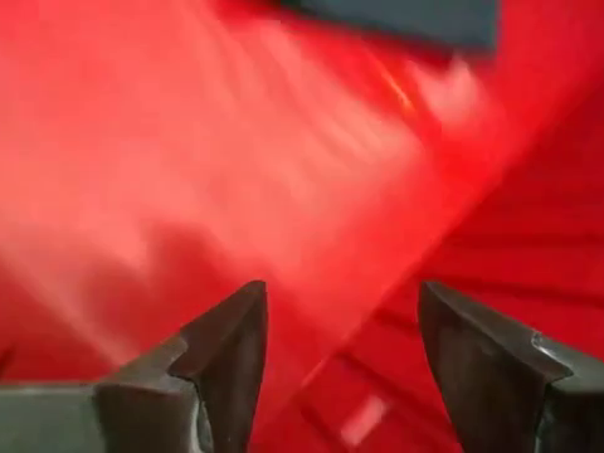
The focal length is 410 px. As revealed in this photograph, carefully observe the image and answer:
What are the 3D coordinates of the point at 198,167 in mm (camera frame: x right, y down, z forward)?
(-46, -26, 182)

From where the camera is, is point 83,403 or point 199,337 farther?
point 199,337

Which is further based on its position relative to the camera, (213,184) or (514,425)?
(213,184)

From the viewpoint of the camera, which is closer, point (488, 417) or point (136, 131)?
point (488, 417)

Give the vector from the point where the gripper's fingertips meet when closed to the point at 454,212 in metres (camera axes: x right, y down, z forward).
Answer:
(0.068, -0.028, 0.099)

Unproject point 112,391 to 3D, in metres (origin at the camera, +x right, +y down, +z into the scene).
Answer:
(-0.018, 0.016, 0.038)

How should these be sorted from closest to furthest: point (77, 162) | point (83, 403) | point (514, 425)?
point (83, 403), point (514, 425), point (77, 162)

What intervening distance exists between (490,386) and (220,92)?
0.16m

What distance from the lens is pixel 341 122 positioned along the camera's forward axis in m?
0.20

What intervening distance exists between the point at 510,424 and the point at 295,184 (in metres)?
0.14

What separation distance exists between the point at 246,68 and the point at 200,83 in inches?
0.87

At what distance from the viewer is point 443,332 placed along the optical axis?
0.09 meters

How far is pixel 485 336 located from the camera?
2.86 inches

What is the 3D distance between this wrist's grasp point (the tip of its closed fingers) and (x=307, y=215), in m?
0.09

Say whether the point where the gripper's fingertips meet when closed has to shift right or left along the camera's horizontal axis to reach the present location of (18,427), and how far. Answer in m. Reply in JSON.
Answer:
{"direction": "left", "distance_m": 0.036}

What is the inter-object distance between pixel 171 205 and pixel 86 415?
0.15 m

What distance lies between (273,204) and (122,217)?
0.07 m

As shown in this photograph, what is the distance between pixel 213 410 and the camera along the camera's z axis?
0.07 metres

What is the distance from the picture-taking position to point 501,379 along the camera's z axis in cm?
6.7

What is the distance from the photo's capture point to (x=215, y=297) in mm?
182

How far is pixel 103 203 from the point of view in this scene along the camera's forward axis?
17.3cm

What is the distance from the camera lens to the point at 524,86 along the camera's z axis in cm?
21.5

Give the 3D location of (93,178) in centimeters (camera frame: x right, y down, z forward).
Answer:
(-8.8, -2.1, 17.2)

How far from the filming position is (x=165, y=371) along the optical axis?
2.40 inches

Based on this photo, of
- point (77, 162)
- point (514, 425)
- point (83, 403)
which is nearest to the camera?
point (83, 403)

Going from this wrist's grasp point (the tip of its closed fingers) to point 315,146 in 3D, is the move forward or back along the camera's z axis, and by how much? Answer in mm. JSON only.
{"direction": "forward", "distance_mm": 85}

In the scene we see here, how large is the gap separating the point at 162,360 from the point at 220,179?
0.13m
